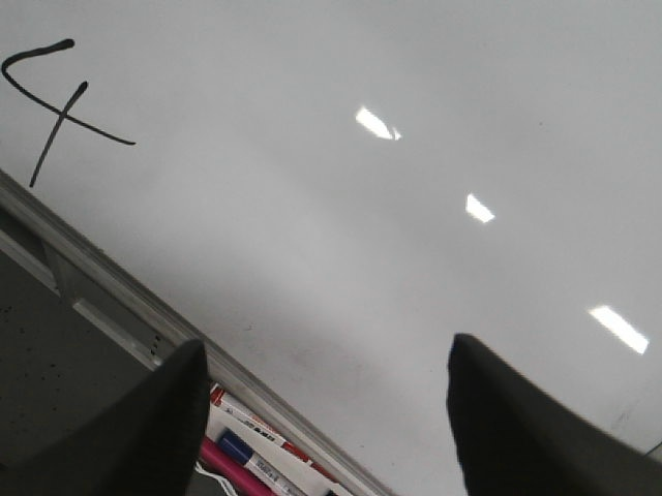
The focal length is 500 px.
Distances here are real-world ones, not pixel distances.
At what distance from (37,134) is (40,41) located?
2.15 inches

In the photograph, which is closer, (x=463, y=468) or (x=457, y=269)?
(x=463, y=468)

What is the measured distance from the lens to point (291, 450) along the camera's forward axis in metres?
0.474

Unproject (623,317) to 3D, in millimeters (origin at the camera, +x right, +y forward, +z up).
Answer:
(157, 279, -44)

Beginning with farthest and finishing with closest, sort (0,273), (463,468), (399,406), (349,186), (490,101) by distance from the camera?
(0,273)
(399,406)
(349,186)
(490,101)
(463,468)

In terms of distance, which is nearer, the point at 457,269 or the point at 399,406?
the point at 457,269

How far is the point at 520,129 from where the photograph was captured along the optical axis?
10.33 inches

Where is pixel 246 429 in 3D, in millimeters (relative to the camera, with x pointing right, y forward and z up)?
(-82, 471, -178)

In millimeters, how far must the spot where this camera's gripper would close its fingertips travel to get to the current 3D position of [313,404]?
227

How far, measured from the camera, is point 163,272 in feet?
1.065

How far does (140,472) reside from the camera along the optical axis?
73 mm

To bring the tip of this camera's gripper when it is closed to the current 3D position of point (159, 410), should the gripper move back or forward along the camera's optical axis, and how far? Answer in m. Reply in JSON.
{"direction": "back", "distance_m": 0.035}

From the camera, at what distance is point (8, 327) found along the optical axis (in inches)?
40.90

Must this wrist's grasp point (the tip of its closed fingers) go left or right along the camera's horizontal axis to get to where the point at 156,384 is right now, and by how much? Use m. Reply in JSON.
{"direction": "left", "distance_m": 0.032}

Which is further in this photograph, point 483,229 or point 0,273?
point 0,273

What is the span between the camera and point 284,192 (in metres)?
0.296

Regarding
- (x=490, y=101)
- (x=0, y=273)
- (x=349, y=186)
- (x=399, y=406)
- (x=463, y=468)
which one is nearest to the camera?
(x=463, y=468)

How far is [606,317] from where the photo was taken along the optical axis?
0.281 meters

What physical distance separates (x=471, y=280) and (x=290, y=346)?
120 mm

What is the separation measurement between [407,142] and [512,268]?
0.092 metres

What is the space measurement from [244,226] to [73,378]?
92.0 centimetres

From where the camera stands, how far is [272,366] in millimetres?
328

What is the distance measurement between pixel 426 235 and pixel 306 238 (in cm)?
7.0

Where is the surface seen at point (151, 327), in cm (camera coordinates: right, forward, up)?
(-11.9, 32.9, -5.8)

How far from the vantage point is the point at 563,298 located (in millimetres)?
283

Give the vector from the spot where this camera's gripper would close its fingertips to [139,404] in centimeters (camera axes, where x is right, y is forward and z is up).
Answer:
(-3.3, -3.3, 0.4)

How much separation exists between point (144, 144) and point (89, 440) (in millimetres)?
256
